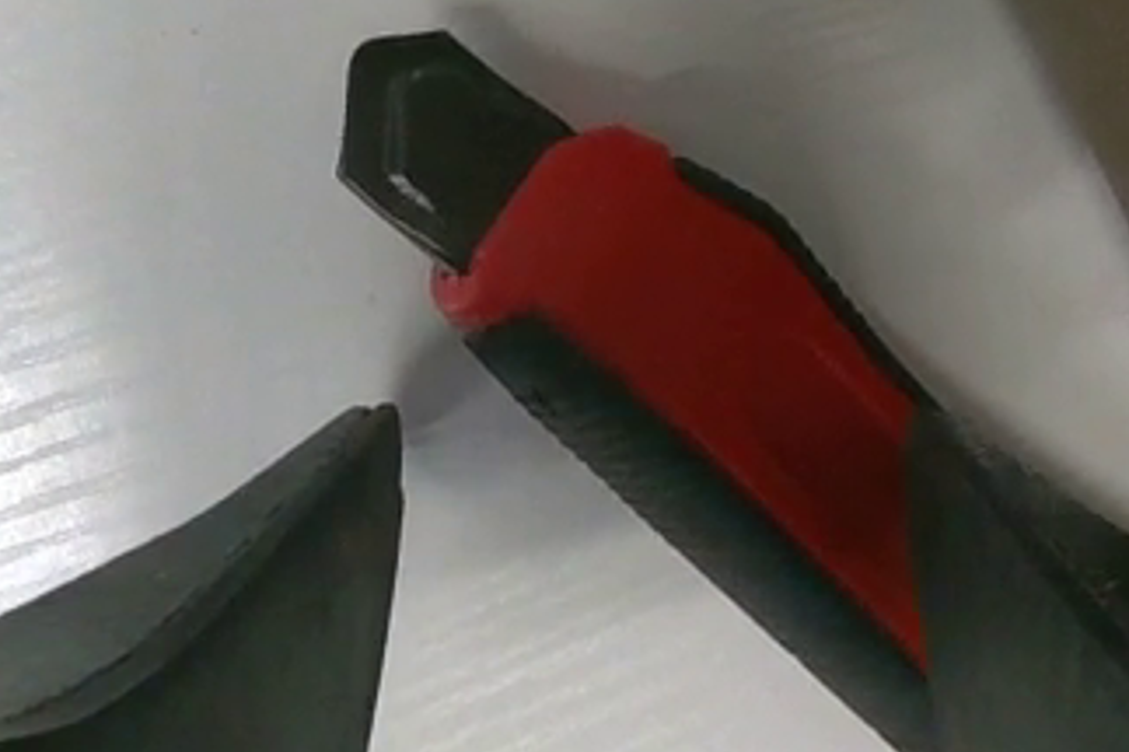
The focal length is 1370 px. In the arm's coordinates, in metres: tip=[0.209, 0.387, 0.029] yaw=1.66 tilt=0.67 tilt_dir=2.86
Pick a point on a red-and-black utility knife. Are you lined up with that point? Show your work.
Red-and-black utility knife: pixel (634, 295)
Where the gripper would land if it went straight down: (644, 440)
Error right in the picture ≈ -0.003 m
Error up in the picture ≈ 0.019 m
Picture right, in the arm's axes = (cos(yaw), sin(yaw)) = (cos(1.66), sin(1.66)) = (-0.089, 0.996)
Picture up, in the arm's axes = (-sin(yaw), cos(yaw)) = (-0.996, -0.089)
Move = error right · picture right + error up · picture up = -0.003 · (-0.089, 0.996) + 0.019 · (-0.996, -0.089) = (-0.019, -0.005) m
Goal = tip + move = (0.209, 0.387) + (-0.019, -0.005) = (0.190, 0.382) m
Distance to move = √((-0.019)² + (-0.005)²) = 0.01965 m
Lined up (within 0.02 m)? 0.01965 < 0.02, so yes
